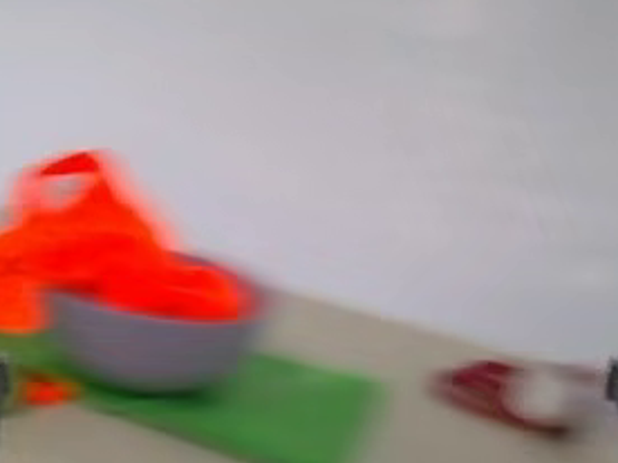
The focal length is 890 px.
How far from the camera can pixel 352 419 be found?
46.5 cm

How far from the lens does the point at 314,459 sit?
0.413 meters

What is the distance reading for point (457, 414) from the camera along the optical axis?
0.502m

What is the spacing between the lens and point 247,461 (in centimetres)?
39.8

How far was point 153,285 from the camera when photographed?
1.546ft

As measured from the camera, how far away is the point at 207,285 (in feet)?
1.610

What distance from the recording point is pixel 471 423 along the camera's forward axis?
49.4cm

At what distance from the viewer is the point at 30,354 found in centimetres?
44.6

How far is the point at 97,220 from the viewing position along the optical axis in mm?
472
